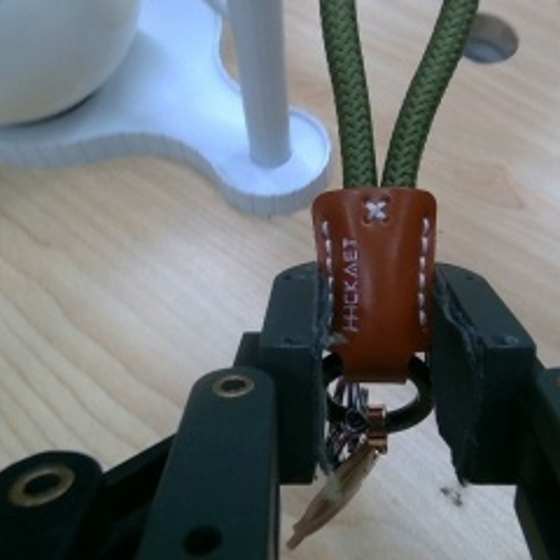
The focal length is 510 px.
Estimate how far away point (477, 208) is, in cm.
24.8
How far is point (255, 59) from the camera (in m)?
0.192
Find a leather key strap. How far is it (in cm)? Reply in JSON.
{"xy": [374, 222], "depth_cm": 9.3}
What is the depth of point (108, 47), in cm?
22.2
